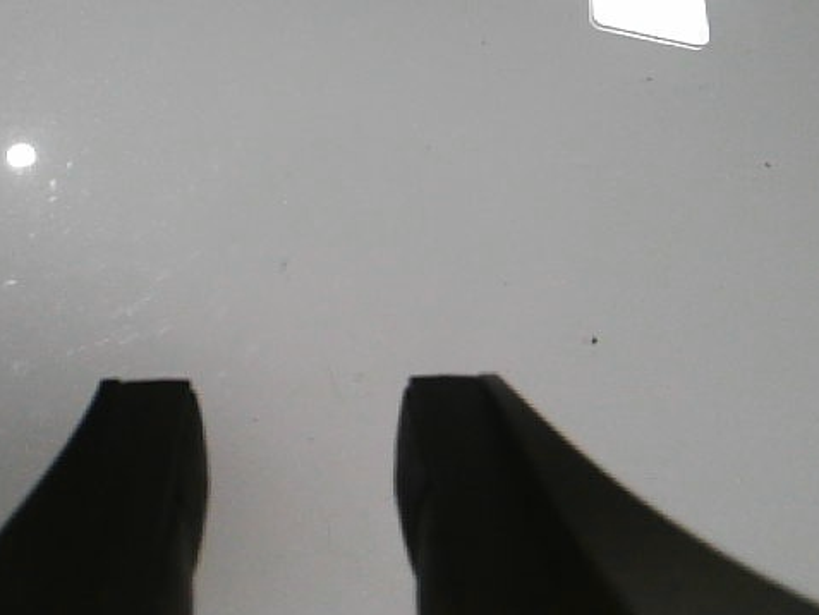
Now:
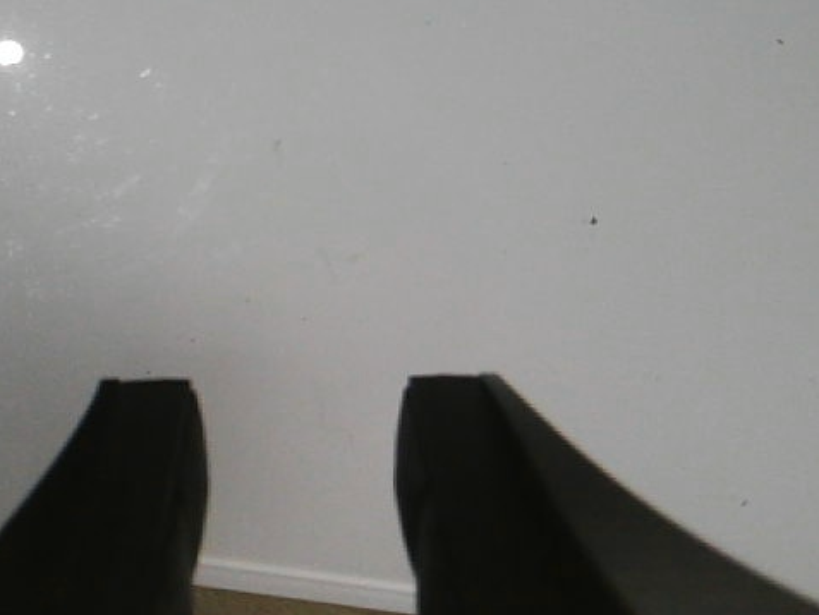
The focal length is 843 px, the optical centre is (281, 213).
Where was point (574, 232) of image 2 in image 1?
[585, 338]
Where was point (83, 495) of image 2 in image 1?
on the gripper
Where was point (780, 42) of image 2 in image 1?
[780, 144]
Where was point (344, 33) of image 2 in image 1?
[351, 146]
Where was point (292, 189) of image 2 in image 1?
[304, 300]
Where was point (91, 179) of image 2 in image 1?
[107, 294]
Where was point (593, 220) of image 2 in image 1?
[604, 325]
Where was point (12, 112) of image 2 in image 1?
[32, 230]
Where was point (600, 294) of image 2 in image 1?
[614, 401]
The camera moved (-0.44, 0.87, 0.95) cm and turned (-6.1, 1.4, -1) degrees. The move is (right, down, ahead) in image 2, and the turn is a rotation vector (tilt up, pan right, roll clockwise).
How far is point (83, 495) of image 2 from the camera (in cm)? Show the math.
Same point in image 1: it moves with the camera, so can't triangulate
Depth by eye ≈ 8.5 cm
